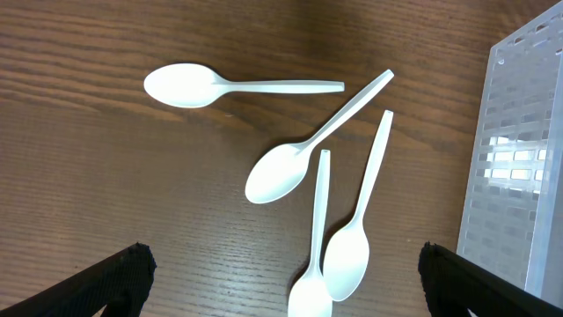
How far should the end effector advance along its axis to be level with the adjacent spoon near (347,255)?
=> 11.4 cm
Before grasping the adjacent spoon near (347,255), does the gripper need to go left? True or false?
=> false
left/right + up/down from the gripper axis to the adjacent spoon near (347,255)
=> 5.5 cm right; 11.1 cm down
